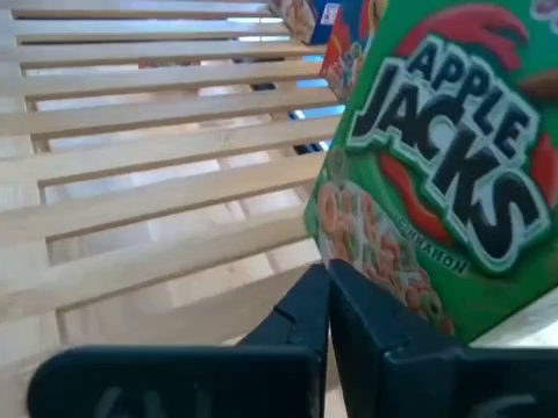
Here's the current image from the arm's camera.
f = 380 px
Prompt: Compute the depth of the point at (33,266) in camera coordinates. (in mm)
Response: 118

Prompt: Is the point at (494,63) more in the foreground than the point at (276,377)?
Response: No.

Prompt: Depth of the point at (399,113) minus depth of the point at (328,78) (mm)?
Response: -132

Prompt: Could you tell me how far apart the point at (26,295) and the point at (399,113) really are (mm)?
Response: 116

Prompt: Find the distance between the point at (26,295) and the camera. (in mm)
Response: 112

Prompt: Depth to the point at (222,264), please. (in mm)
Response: 134

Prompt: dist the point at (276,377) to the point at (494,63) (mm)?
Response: 70

